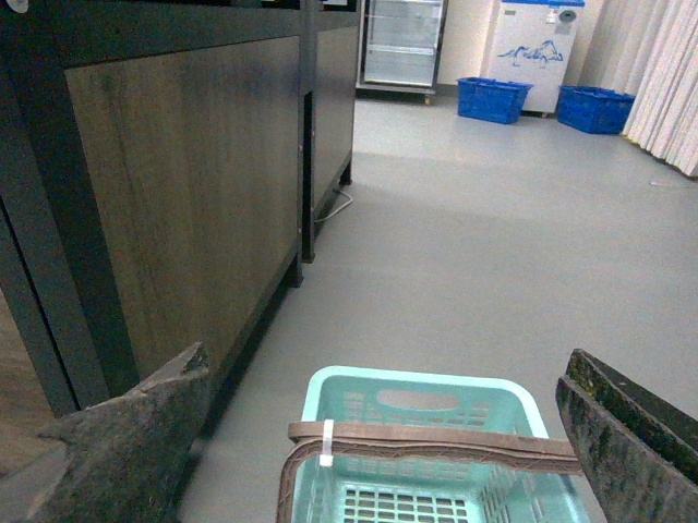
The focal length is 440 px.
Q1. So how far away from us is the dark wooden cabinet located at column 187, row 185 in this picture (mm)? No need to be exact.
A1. Roughly 467 mm.

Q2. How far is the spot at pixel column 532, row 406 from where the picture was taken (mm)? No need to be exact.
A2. Roughly 554 mm.

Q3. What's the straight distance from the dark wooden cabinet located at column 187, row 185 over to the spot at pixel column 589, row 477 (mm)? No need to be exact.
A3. Roughly 459 mm.

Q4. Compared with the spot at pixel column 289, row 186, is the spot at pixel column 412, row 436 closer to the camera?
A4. Yes.

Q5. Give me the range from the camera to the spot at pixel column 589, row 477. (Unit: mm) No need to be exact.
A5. Roughly 87 mm.

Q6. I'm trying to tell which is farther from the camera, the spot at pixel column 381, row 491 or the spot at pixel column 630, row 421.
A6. The spot at pixel column 381, row 491.

